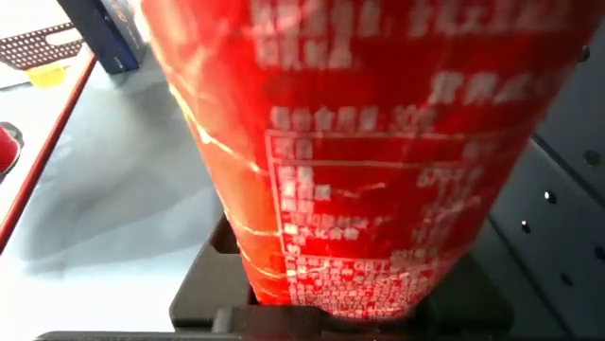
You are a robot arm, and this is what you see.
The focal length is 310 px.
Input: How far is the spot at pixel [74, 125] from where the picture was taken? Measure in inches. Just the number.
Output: 9.9
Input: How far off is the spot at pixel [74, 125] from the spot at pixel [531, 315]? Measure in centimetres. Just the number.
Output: 32.7
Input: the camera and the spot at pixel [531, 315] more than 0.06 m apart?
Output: Yes
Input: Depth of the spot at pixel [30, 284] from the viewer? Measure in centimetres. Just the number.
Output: 17.0
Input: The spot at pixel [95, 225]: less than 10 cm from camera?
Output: No
